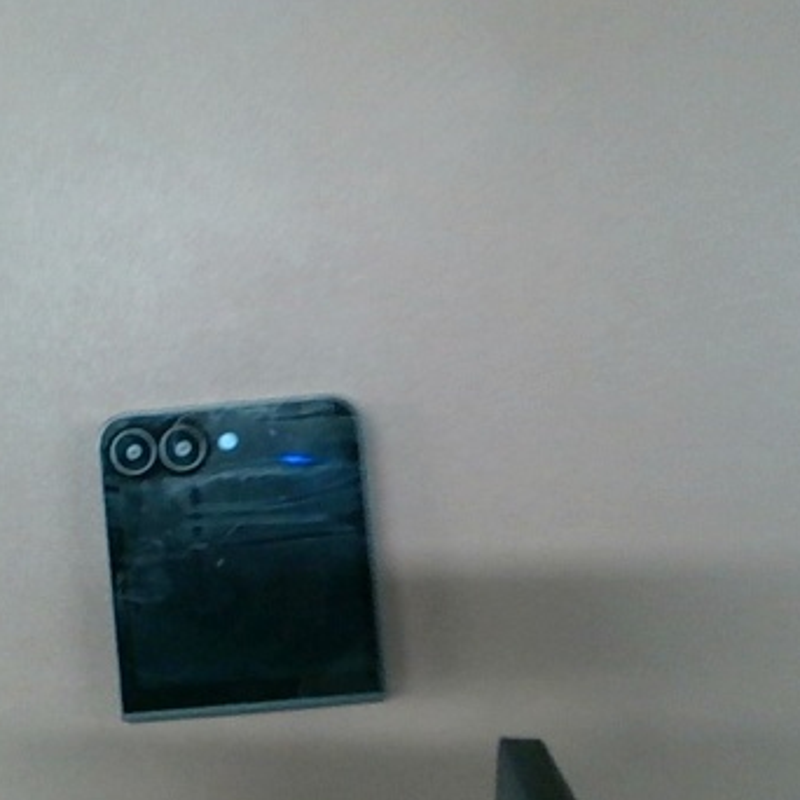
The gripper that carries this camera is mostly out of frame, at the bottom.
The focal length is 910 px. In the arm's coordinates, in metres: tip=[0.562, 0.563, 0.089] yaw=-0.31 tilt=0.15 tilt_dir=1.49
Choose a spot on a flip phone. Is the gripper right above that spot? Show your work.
Flip phone: pixel (244, 557)
Where the gripper would land: (266, 662)
Offset right in the picture ≈ -0.005 m
Offset up in the picture ≈ 0.028 m
Picture right, in the arm's axes = (cos(yaw), sin(yaw)) = (cos(-0.31), sin(-0.31)) = (0.952, -0.305)
Picture up, in the arm's axes = (-sin(yaw), cos(yaw)) = (0.305, 0.952)
Move = offset right × picture right + offset up × picture up = -0.005 × (0.952, -0.305) + 0.028 × (0.305, 0.952) = (0.004, 0.028) m
Target = tip + move = (0.562, 0.563) + (0.004, 0.028) = (0.566, 0.591) m
Length of the move = √(0.004² + 0.028²) = 0.028 m
Lined up (within 0.02 m)? 0.028 ≥ 0.02, so no
